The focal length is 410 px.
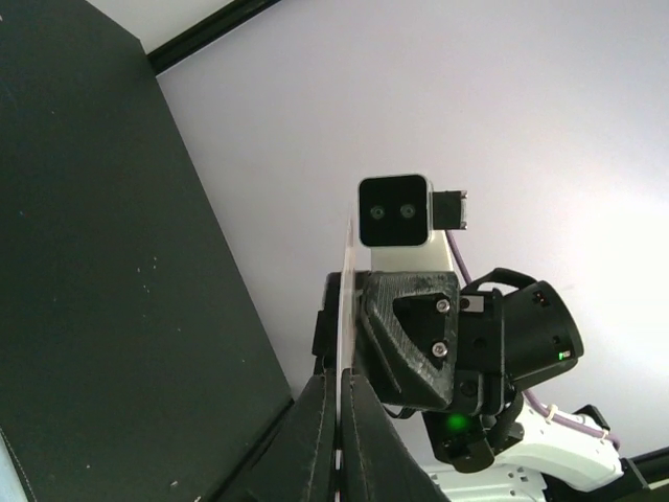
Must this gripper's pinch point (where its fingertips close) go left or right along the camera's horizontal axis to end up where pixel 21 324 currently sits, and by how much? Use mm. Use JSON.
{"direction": "left", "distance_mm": 247}

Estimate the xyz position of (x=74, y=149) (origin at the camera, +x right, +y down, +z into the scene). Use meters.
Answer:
(-0.297, -0.119, 0.462)

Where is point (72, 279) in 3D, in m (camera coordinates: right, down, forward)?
(-0.247, 0.024, 0.382)

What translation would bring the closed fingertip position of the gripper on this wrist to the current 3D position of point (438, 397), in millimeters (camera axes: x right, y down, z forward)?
(41, 26, 71)

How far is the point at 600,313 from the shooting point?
26.21 inches

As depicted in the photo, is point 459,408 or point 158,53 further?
point 158,53

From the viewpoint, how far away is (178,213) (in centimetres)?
61.4

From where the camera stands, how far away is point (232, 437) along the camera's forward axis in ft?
1.66

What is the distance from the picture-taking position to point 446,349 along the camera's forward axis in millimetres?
180

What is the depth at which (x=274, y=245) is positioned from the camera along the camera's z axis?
78.0 cm

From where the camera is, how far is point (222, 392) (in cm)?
52.5

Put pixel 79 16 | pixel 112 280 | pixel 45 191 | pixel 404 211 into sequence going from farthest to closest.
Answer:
pixel 79 16, pixel 112 280, pixel 45 191, pixel 404 211

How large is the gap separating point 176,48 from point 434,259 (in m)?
0.78

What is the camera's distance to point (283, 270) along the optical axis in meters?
0.78

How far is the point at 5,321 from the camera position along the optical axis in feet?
1.01

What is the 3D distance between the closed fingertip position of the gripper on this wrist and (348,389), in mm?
17

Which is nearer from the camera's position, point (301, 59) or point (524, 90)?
point (524, 90)

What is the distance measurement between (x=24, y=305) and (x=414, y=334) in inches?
12.57

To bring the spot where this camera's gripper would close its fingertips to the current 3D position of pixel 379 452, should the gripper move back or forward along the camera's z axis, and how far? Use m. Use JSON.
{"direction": "back", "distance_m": 0.037}

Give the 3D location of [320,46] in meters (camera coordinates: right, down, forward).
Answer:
(-0.028, -0.384, 0.755)

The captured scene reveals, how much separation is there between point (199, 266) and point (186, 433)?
0.25m

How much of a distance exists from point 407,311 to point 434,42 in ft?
2.19

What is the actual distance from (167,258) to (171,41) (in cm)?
49.3

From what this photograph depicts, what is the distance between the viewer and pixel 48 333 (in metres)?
0.34

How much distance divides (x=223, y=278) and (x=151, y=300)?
19.1cm

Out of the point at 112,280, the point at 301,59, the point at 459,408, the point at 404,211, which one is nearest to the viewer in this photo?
the point at 459,408

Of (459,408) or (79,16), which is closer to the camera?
(459,408)
